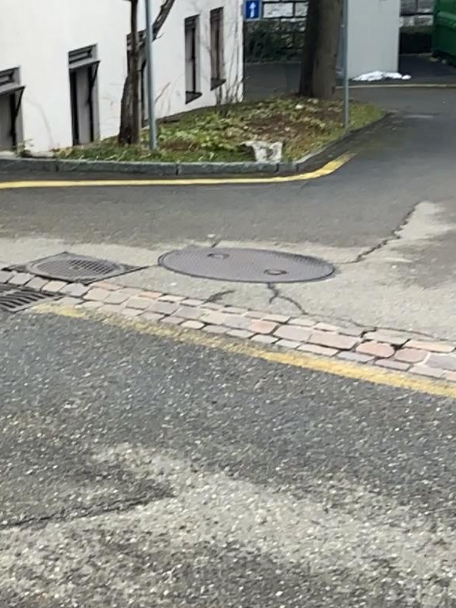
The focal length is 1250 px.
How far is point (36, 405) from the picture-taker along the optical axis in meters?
4.44

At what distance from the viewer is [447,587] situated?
3.31m

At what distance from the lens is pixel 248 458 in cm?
406

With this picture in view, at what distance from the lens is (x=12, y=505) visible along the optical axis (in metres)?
3.68
